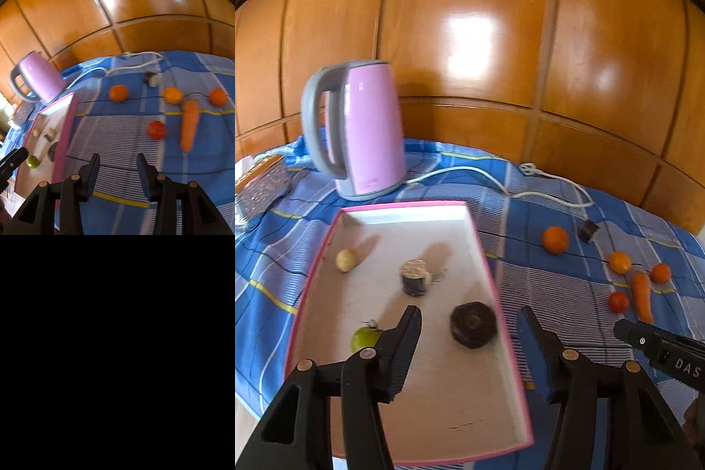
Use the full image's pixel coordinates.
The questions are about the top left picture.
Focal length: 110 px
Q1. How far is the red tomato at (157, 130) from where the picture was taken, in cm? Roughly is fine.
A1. 16

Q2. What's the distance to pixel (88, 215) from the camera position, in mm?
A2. 113

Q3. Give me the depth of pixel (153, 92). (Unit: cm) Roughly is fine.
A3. 24

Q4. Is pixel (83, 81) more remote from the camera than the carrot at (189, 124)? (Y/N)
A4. Y

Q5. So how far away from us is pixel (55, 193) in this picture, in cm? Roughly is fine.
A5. 6

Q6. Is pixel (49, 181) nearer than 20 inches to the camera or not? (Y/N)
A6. Y

